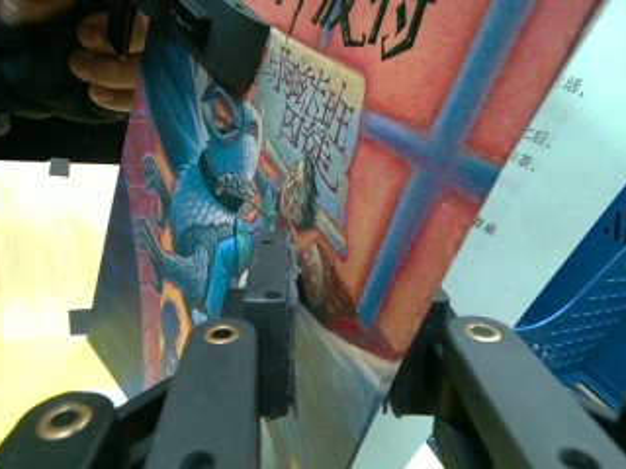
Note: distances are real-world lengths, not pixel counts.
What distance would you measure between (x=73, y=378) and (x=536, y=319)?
0.475 meters

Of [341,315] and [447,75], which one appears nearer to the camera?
[447,75]

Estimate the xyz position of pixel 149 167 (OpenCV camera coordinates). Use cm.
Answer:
(-7.2, -3.0, 18.4)

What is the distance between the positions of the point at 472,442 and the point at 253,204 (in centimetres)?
8.6

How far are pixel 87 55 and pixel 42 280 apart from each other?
0.207 meters

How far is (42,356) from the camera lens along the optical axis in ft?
0.899

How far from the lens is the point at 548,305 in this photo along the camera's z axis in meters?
0.492

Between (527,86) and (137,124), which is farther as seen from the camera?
(137,124)

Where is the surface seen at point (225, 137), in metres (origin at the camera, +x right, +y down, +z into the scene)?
(-0.031, -0.034, 0.148)

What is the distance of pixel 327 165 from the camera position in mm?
92

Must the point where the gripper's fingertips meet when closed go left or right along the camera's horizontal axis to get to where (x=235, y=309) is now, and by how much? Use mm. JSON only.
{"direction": "left", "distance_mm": 19}

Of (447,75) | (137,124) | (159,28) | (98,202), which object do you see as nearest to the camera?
(447,75)

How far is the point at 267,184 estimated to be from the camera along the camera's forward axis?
0.430 feet

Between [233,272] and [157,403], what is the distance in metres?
0.082

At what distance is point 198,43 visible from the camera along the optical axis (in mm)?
144

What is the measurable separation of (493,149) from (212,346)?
0.061 m

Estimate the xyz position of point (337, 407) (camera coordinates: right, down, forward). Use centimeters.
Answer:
(0.5, 3.8, 9.3)

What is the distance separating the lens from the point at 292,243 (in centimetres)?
11.0

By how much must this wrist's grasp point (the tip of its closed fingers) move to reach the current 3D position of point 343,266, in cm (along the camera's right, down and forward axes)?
(0.3, 0.0, -2.0)

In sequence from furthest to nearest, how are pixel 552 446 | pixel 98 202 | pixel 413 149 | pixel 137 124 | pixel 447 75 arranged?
pixel 98 202
pixel 137 124
pixel 413 149
pixel 447 75
pixel 552 446

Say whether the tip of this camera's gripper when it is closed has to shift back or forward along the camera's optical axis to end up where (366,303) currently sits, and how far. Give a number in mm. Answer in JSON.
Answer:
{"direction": "back", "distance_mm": 25}

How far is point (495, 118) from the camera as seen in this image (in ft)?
0.277

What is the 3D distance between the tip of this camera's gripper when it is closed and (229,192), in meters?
0.048

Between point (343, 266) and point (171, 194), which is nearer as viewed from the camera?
point (343, 266)

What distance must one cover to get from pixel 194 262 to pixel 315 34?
9.6 centimetres

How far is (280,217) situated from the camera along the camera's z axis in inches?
4.64

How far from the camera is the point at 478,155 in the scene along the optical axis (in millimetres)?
85
